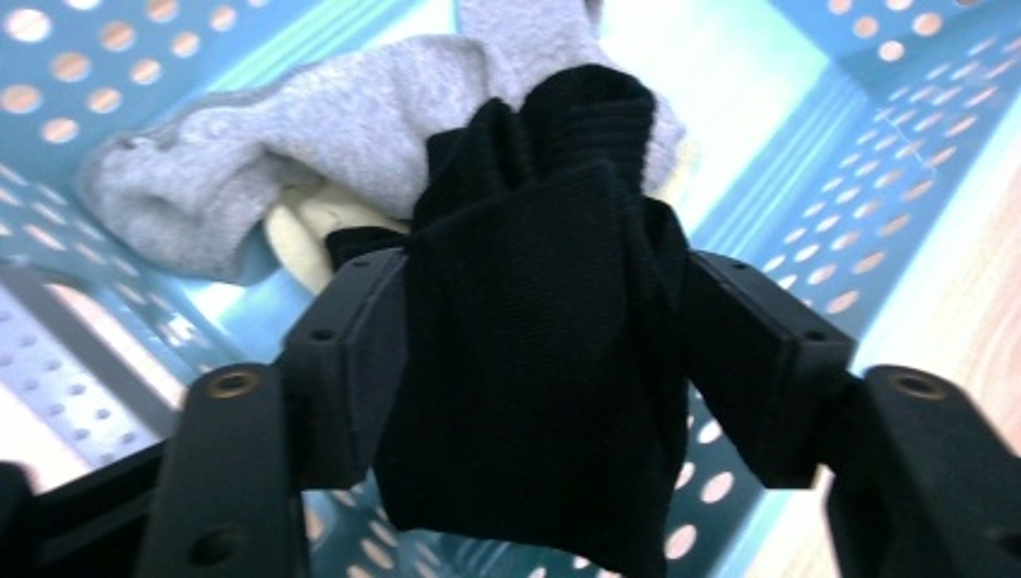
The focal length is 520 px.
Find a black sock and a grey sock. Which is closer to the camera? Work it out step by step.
Black sock: pixel (543, 350), depth ≈ 10.9 cm
Grey sock: pixel (266, 157), depth ≈ 15.9 cm
Compare the depths: 10.9 < 15.9
Closer to the camera: black sock
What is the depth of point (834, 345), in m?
0.070
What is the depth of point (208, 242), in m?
0.160
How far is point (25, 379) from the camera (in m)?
0.088
